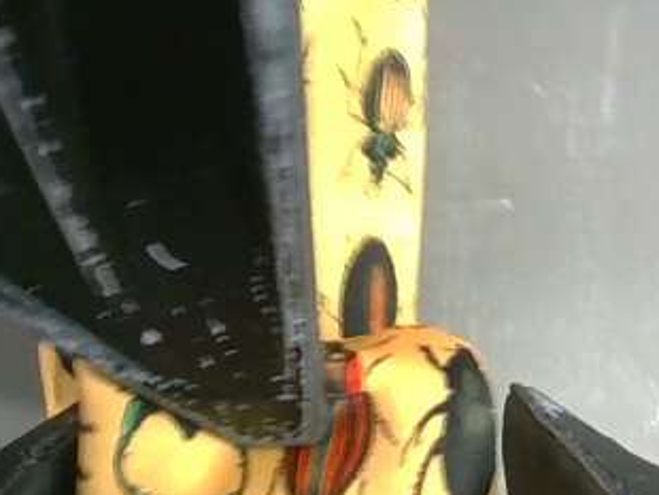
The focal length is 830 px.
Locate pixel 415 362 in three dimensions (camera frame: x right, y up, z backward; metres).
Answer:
(0.012, -0.016, -0.116)

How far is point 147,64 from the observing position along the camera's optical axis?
0.066 metres

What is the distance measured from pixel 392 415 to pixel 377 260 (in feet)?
0.142

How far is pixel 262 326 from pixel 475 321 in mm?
76

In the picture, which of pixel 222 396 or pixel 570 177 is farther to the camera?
pixel 570 177

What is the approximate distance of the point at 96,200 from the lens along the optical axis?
7.7 cm

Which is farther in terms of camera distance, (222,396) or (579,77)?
(579,77)

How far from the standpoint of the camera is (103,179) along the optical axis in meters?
0.075

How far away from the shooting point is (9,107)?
0.069 m

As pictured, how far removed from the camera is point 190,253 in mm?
83

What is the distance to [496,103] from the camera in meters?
0.163

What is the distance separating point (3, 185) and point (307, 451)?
0.056 metres

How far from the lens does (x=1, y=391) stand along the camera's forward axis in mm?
148

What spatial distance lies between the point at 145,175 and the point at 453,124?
97 millimetres

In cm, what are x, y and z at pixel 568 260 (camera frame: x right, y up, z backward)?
(4.6, -0.3, -16.3)

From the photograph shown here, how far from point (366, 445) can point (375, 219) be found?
0.167 feet

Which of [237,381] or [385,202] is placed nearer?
[237,381]

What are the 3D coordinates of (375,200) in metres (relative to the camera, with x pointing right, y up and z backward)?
(0.008, 0.008, -0.152)

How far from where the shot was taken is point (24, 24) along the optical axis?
0.205 feet

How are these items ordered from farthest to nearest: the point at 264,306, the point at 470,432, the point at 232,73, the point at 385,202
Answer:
1. the point at 385,202
2. the point at 470,432
3. the point at 264,306
4. the point at 232,73

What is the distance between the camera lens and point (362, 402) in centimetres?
11.3

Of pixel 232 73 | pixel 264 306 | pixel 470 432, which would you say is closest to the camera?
pixel 232 73
